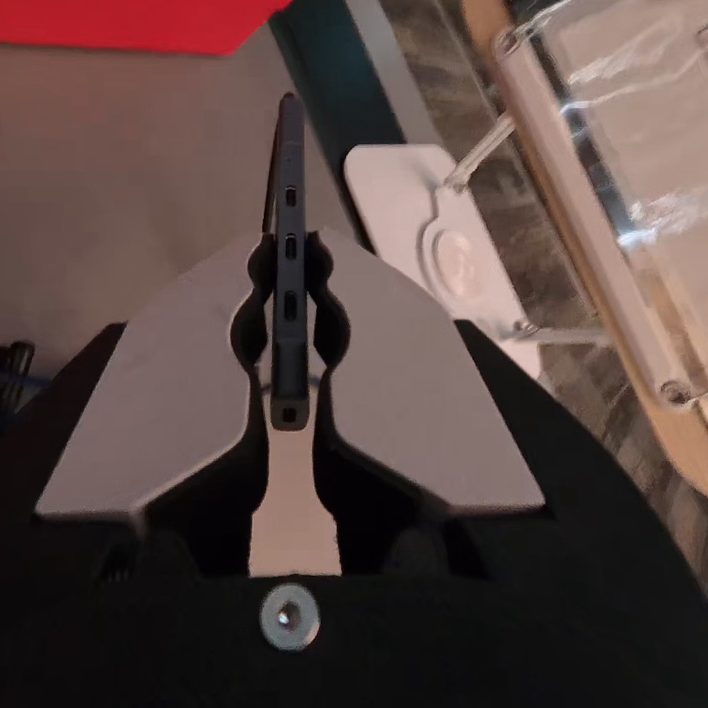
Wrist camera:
> point (605, 176) further from lens than the slim dark hub at (290, 251)
yes
> I'd like the distance from the camera to point (437, 469). Answer in meters.
0.074 m
> I need to know which of point (34, 261) and point (486, 363) is farther from the camera.
point (34, 261)
> Find how much deeper point (357, 225) is than point (288, 529) in this image. Answer in meters.
0.093 m
